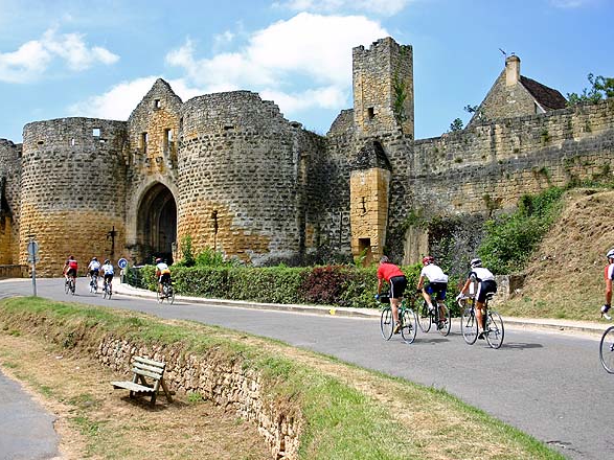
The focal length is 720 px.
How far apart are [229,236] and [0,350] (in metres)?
12.7

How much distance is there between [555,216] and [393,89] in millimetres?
9119

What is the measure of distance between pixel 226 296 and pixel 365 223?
6.11 meters

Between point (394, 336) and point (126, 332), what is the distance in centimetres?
528

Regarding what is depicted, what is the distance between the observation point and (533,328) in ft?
47.7

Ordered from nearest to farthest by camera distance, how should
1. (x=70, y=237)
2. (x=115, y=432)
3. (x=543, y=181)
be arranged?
(x=115, y=432) → (x=543, y=181) → (x=70, y=237)

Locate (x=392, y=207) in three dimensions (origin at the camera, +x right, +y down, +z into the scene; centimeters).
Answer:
(322, -85, 2708)

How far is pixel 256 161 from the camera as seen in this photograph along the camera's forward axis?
28.4 m

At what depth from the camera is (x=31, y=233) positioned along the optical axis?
35.4 metres

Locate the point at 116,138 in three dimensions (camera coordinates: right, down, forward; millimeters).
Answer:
(-9525, -4580, 36069)

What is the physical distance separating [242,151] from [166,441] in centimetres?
1975

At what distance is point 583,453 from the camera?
612 centimetres

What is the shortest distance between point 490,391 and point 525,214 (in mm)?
14756

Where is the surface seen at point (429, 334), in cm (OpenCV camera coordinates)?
(237, 202, 1397)

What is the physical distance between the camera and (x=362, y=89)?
27.7 m

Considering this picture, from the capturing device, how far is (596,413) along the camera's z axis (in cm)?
731

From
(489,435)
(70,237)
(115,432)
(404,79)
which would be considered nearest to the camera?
(489,435)

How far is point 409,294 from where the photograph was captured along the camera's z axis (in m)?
17.6

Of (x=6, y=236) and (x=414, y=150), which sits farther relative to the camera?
(x=6, y=236)

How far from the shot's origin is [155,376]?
36.5 ft

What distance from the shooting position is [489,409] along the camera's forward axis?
7.61m

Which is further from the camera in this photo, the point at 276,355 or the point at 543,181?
the point at 543,181
